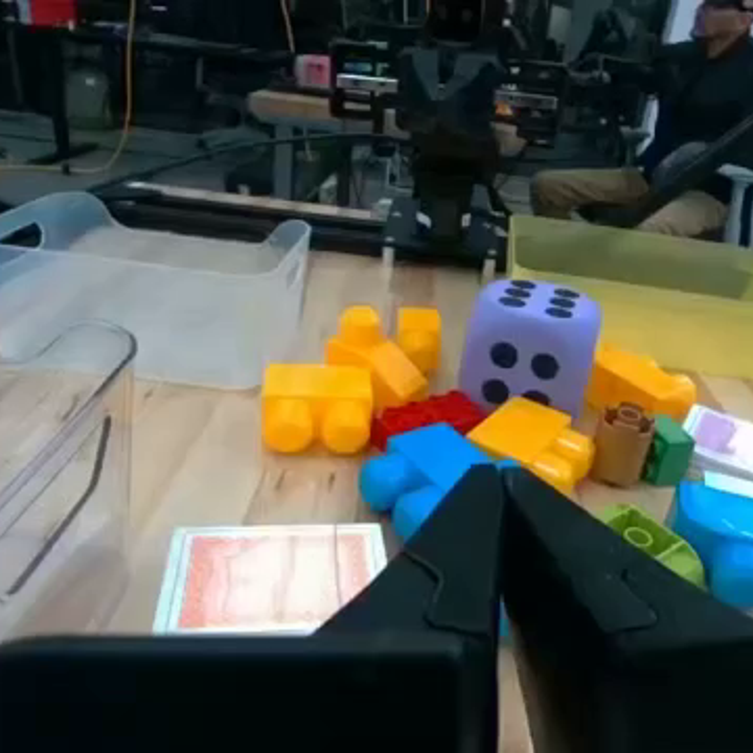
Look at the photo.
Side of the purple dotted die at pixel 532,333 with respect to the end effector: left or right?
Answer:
right
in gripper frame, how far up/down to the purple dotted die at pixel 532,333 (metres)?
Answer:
0.055 m down
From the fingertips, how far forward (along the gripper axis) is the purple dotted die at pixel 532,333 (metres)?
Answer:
0.296 m
